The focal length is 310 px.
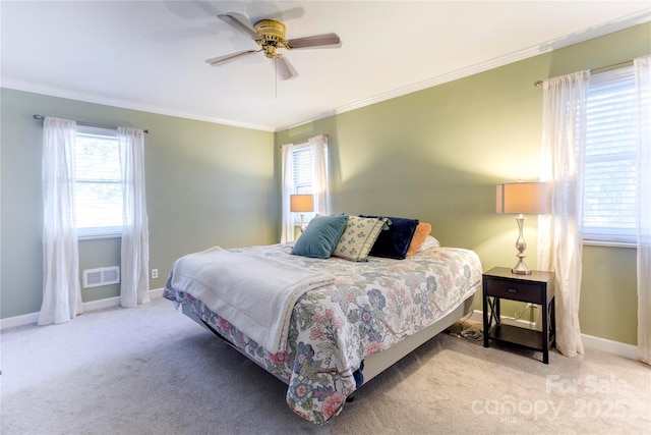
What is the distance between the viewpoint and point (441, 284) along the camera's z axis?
7.64 feet

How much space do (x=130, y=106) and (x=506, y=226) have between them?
4478mm

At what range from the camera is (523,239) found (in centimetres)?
252

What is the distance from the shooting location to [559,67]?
2531mm

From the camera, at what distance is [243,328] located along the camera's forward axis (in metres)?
1.82

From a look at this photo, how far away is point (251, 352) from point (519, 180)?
2619mm

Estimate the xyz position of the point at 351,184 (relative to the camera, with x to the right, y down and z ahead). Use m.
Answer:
(0.35, -0.45, 4.21)

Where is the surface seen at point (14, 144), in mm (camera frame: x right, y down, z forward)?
(-3198, -754, 3172)

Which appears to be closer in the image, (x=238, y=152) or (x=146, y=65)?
(x=146, y=65)

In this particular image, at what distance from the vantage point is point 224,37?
7.85ft

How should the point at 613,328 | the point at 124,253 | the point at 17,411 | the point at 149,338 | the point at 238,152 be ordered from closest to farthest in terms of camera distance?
the point at 17,411 → the point at 613,328 → the point at 149,338 → the point at 124,253 → the point at 238,152

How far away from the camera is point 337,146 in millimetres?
4352

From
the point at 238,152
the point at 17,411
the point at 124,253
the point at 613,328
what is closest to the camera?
the point at 17,411

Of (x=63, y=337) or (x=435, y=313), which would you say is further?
(x=63, y=337)

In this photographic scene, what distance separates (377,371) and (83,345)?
257 centimetres

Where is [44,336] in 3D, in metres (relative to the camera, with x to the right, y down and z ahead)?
(-2.65, 1.12, 2.91)

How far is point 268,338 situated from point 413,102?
9.80 ft

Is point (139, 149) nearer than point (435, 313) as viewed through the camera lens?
No

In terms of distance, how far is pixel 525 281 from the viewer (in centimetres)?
233

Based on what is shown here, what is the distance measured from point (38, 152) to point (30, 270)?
1.26m

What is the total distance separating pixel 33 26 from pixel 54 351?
252 centimetres

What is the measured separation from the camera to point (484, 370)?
86.5 inches

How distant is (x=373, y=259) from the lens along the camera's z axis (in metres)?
2.72
